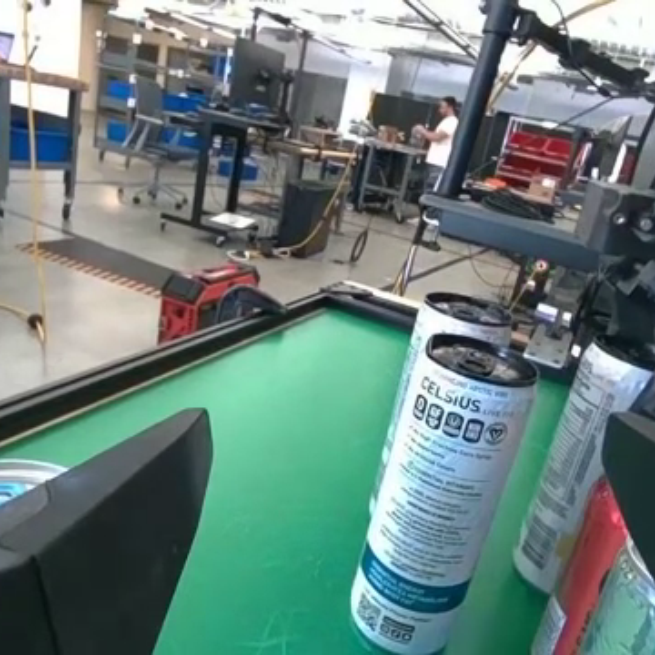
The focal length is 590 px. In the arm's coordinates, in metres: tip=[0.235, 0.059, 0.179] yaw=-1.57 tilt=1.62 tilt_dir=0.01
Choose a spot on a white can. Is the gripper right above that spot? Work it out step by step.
White can: pixel (466, 406)
Where the gripper would land: below the image
Error right in the image ≈ 0.045 m
Error up in the image ≈ 0.125 m
Image right, in the arm's axes = (cos(yaw), sin(yaw)) = (cos(-1.57), sin(-1.57)) = (0.001, -1.000)
Image up, in the arm's axes = (-sin(yaw), cos(yaw)) = (1.000, 0.001)
Move = error right × image right + error up × image up = 0.045 × (0.001, -1.000) + 0.125 × (1.000, 0.001) = (0.125, -0.045) m
New position = tip + move = (0.235, 0.059) + (0.125, -0.045) = (0.360, 0.014) m
Distance to move = √(0.125² + (-0.045)²) = 0.133 m
Lined up (within 0.02 m)? 0.133 ≥ 0.02, so no
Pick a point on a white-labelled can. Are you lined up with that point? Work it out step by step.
White-labelled can: pixel (453, 315)
Where the gripper would land: below the image
Error right in the image ≈ 0.044 m
Error up in the image ≈ 0.186 m
Image right, in the arm's axes = (cos(yaw), sin(yaw)) = (cos(-1.57), sin(-1.57)) = (0.001, -1.000)
Image up, in the arm's axes = (-sin(yaw), cos(yaw)) = (1.000, 0.001)
Move = error right × image right + error up × image up = 0.044 × (0.001, -1.000) + 0.186 × (1.000, 0.001) = (0.186, -0.044) m
New position = tip + move = (0.235, 0.059) + (0.186, -0.044) = (0.421, 0.015) m
Distance to move = √(0.186² + (-0.044)²) = 0.191 m
Lined up (within 0.02 m)? 0.191 ≥ 0.02, so no
